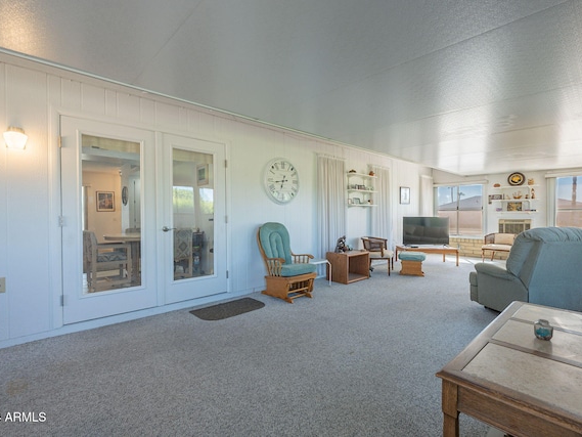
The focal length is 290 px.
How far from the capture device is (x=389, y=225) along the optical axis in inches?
278

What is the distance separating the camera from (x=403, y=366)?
2.19 m

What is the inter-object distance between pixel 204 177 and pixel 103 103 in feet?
4.34

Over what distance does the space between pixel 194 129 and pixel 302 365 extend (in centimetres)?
309

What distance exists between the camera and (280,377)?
2087 mm

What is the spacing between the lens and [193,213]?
151 inches

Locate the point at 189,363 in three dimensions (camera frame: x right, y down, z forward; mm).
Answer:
(-801, 1156, 2306)

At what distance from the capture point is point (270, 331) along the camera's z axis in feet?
9.62

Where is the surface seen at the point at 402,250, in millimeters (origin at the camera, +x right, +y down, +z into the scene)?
(2607, 740, 6596)

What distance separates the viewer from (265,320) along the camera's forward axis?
322 cm

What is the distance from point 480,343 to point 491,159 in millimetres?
5461

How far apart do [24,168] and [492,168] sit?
852 centimetres

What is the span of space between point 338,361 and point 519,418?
138 cm

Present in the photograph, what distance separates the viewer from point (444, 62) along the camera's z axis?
209cm

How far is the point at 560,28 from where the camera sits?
1.64 meters

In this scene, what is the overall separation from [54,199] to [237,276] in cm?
228

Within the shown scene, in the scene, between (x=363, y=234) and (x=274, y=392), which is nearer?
(x=274, y=392)

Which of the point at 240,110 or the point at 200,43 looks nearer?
the point at 200,43

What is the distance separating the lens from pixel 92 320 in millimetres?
3061

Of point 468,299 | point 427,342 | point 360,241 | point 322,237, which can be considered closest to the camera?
point 427,342

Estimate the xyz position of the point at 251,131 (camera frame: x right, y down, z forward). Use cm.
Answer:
(-60, -132, 436)

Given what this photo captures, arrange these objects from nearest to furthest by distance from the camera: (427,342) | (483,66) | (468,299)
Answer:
(483,66), (427,342), (468,299)

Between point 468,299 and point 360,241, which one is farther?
point 360,241
